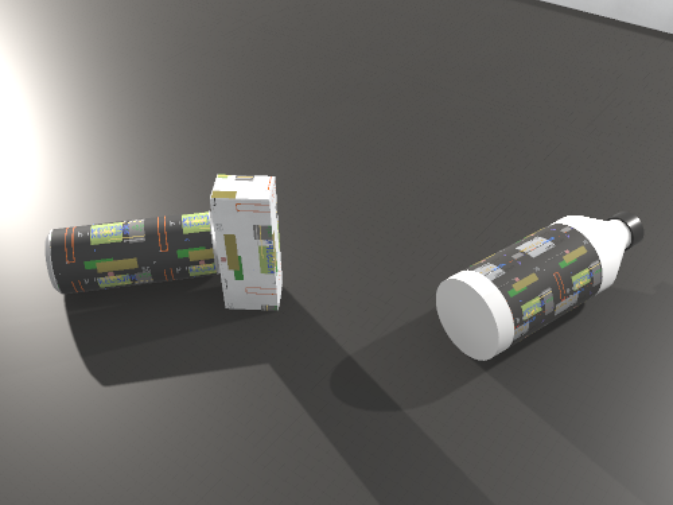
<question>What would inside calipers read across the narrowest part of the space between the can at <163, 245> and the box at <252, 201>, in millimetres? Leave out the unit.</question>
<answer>6</answer>
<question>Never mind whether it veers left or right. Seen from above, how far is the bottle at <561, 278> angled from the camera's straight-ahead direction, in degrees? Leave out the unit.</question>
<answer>54</answer>
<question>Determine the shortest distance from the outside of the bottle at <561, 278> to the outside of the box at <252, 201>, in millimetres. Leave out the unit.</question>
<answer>123</answer>
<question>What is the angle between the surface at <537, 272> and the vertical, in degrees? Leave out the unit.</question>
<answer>64</answer>
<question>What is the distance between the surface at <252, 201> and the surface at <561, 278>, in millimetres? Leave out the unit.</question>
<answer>230</answer>
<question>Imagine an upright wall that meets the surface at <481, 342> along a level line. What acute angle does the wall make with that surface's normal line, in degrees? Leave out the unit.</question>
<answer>90</answer>
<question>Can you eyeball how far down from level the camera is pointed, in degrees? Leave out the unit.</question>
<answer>40</answer>
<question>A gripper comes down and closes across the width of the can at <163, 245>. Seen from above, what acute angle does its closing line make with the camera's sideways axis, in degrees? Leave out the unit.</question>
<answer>79</answer>
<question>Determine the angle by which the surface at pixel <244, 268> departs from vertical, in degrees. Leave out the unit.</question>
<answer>0</answer>
